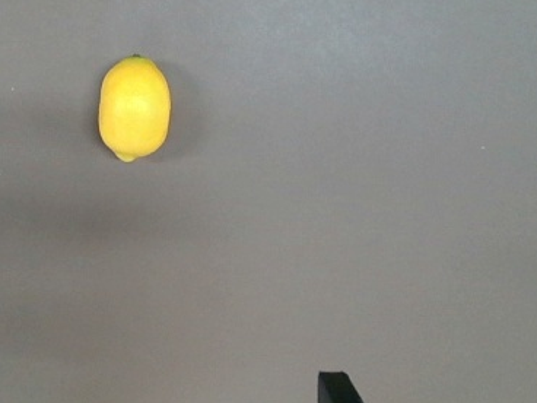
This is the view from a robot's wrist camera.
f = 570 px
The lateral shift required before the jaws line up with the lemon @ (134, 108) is 3.0 cm to the left.
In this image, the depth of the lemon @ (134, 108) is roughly 46.2 cm.
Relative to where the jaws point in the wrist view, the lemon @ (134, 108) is 8.1 cm up.
